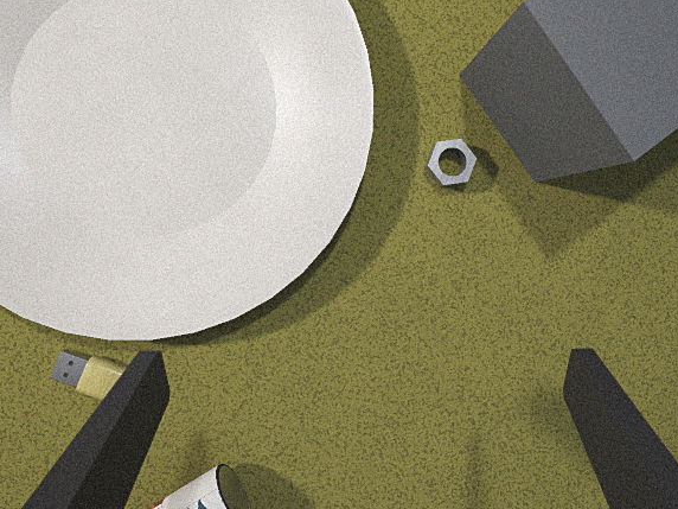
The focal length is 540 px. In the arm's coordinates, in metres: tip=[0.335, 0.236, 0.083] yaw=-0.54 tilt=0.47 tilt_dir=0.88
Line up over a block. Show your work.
Block: pixel (620, 51)
Where the gripper would land: (350, 307)
Offset right in the image ~ 0.081 m
Offset up in the image ~ 0.092 m
Image right, in the arm's axes = (cos(yaw), sin(yaw)) = (cos(-0.54), sin(-0.54)) = (0.858, -0.514)
Image up, in the arm's axes = (-sin(yaw), cos(yaw)) = (0.514, 0.858)
Move = offset right * image right + offset up * image up = 0.081 * (0.858, -0.514) + 0.092 * (0.514, 0.858) = (0.117, 0.037) m
Target = tip + move = (0.335, 0.236) + (0.117, 0.037) = (0.452, 0.273) m
Length of the move = sqrt(0.117**2 + 0.037**2) = 0.123 m
Already lined up (within 0.02 m)? 0.123 >= 0.02, so no
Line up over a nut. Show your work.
Nut: pixel (460, 152)
Where the gripper would land: (350, 307)
Offset right in the image ~ 0.049 m
Offset up in the image ~ 0.070 m
Image right, in the arm's axes = (cos(yaw), sin(yaw)) = (cos(-0.54), sin(-0.54)) = (0.858, -0.514)
Image up, in the arm's axes = (-sin(yaw), cos(yaw)) = (0.514, 0.858)
Move = offset right * image right + offset up * image up = 0.049 * (0.858, -0.514) + 0.070 * (0.514, 0.858) = (0.078, 0.035) m
Target = tip + move = (0.335, 0.236) + (0.078, 0.035) = (0.413, 0.271) m
Length of the move = sqrt(0.078**2 + 0.035**2) = 0.085 m
Already lined up (within 0.02 m)? 0.085 >= 0.02, so no
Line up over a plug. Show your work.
Plug: pixel (87, 373)
Where the gripper would land: (350, 307)
Offset right in the image ~ -0.110 m
Offset up in the image ~ -0.024 m
Image right, in the arm's axes = (cos(yaw), sin(yaw)) = (cos(-0.54), sin(-0.54)) = (0.858, -0.514)
Image up, in the arm's axes = (-sin(yaw), cos(yaw)) = (0.514, 0.858)
Move = offset right * image right + offset up * image up = -0.110 * (0.858, -0.514) + (-0.024) * (0.514, 0.858) = (-0.107, 0.036) m
Target = tip + move = (0.335, 0.236) + (-0.107, 0.036) = (0.228, 0.272) m
Length of the move = sqrt((-0.107)**2 + 0.036**2) = 0.113 m
Already lined up (within 0.02 m)? 0.113 >= 0.02, so no
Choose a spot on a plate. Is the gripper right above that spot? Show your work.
Plate: pixel (171, 128)
Where the gripper would land: (350, 307)
Offset right in the image ~ -0.077 m
Offset up in the image ~ 0.078 m
Image right, in the arm's axes = (cos(yaw), sin(yaw)) = (cos(-0.54), sin(-0.54)) = (0.858, -0.514)
Image up, in the arm's axes = (-sin(yaw), cos(yaw)) = (0.514, 0.858)
Move = offset right * image right + offset up * image up = -0.077 * (0.858, -0.514) + 0.078 * (0.514, 0.858) = (-0.026, 0.107) m
Target = tip + move = (0.335, 0.236) + (-0.026, 0.107) = (0.309, 0.343) m
Length of the move = sqrt((-0.026)**2 + 0.107**2) = 0.110 m
Lined up (within 0.02 m)? 0.110 >= 0.02, so no
